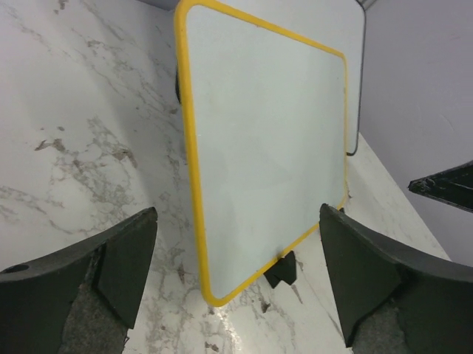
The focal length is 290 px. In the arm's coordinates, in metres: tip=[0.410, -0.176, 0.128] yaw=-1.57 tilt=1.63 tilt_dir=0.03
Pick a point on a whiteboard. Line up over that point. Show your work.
Whiteboard: pixel (263, 96)
Spot straight below the gripper: (152, 289)
Offset right in the picture ≈ 0.020 m
Offset up in the picture ≈ 0.123 m
Picture right, in the arm's axes = (cos(yaw), sin(yaw)) = (cos(-1.57), sin(-1.57)) = (0.001, -1.000)
Picture up, in the arm's axes = (-sin(yaw), cos(yaw)) = (1.000, 0.001)
Move = offset right · picture right + offset up · picture up = 0.020 · (0.001, -1.000) + 0.123 · (1.000, 0.001) = (0.123, -0.020) m
Goal = tip + move = (0.410, -0.176) + (0.123, -0.020) = (0.533, -0.196) m
Distance to move = √(0.123² + (-0.020)²) = 0.125 m
Lined up before the move (within 0.02 m)? 0.125 ≥ 0.02, so no
